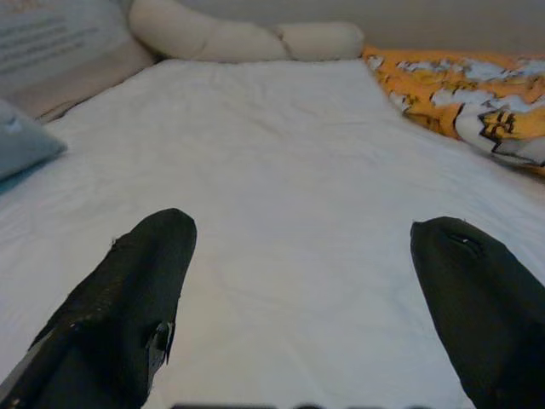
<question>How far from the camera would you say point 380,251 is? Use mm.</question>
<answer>About 386 millimetres</answer>
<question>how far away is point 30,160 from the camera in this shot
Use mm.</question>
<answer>About 505 millimetres</answer>
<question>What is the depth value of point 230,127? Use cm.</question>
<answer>About 67.6 centimetres</answer>
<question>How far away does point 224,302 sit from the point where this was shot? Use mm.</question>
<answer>About 328 millimetres</answer>
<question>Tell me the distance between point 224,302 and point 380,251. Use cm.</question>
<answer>About 17.9 centimetres</answer>
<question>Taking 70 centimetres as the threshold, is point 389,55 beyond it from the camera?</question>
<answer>Yep</answer>
